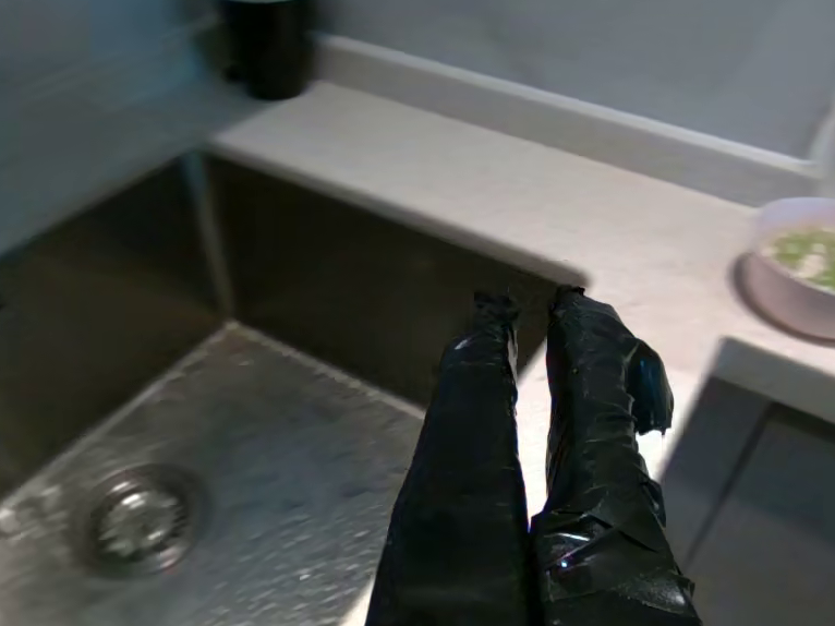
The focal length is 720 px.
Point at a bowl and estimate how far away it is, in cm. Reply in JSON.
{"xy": [819, 312], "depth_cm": 45.8}
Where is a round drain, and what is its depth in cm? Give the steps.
Position in the image: (141, 522)
Opposite edges: (78, 529), (202, 511)
Span in pixels = sqrt((202 - 78)^2 + (529 - 511)^2) = 125 px
Physical span ≈ 10.1 cm
Distance from the camera = focal length * physical span / span in pixels = 720 * 10.1 / 125 = 58.2 cm
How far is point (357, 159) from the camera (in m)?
0.622
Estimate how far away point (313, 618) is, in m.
0.548
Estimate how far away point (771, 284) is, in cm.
47.4
